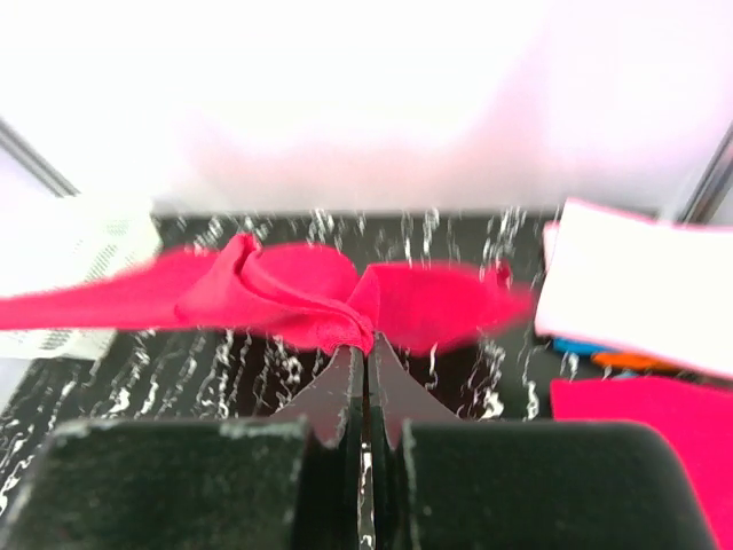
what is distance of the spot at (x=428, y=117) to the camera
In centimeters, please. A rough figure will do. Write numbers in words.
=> Sixty-six centimetres.
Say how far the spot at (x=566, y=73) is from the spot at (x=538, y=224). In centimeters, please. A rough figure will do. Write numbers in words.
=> Twenty-seven centimetres.
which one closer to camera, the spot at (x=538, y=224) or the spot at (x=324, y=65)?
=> The spot at (x=324, y=65).
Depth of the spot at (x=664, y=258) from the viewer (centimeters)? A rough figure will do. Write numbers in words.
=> Sixty-one centimetres.
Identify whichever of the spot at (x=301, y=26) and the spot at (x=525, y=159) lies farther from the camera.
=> The spot at (x=525, y=159).
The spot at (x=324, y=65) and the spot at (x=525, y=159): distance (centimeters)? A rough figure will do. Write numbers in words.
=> Thirty-three centimetres.
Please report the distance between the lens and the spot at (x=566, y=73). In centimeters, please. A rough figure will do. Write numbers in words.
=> Fifty-seven centimetres.
